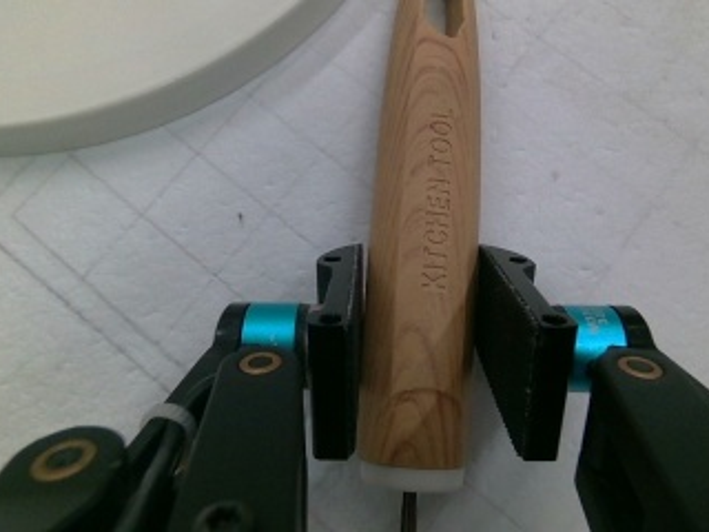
| distance from the spot at pixel 614,393 to the wooden handle located at 426,222 (cm) | 4.7 |
| depth at the spot at pixel 470,76 (cm) | 10.6 |
| the spot at pixel 490,41 distance from viewpoint (cm) | 12.3 |
| the wooden handle located at 426,222 distance from viewpoint (cm) | 9.6 |
| the spot at pixel 614,393/the spot at pixel 105,373 closer to camera | spot at pixel 614,393 |
| the spot at pixel 566,251 camera distance (cm) | 11.3 |
